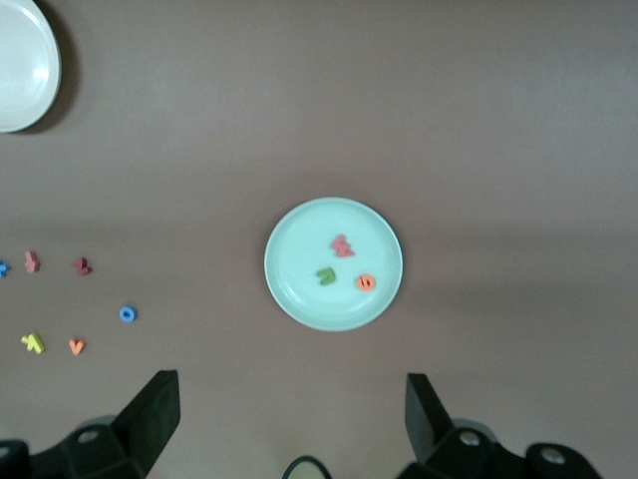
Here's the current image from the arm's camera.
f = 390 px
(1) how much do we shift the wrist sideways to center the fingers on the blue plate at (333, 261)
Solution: 3 cm right
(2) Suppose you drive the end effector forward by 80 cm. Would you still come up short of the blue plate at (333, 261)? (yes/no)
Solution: No
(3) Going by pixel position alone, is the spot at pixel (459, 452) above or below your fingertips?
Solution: Below
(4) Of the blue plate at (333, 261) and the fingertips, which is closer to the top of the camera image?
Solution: The blue plate at (333, 261)
